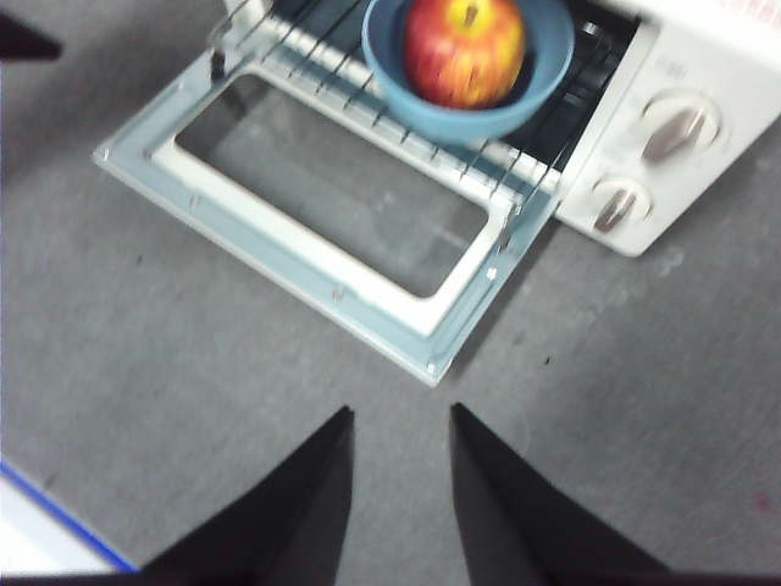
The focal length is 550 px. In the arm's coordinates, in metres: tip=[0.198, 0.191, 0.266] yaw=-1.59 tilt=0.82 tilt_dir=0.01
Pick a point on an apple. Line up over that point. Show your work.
Apple: at (464, 50)
Going straight down, the gripper lands at: (410, 508)
Offset right in the image ≈ 0.030 m
Offset up in the image ≈ 0.225 m
Image right, in the arm's axes = (cos(yaw), sin(yaw)) = (cos(-1.59), sin(-1.59)) = (-0.019, -1.000)
Image up, in the arm's axes = (-sin(yaw), cos(yaw)) = (1.000, -0.019)
Move = offset right * image right + offset up * image up = 0.030 * (-0.019, -1.000) + 0.225 * (1.000, -0.019) = (0.224, -0.034) m
Goal = tip + move = (0.198, 0.191) + (0.224, -0.034) = (0.422, 0.157) m
Distance to move = sqrt(0.224^2 + (-0.034)^2) = 0.227 m
Lined up already (within 0.02 m)? 0.227 >= 0.02, so no
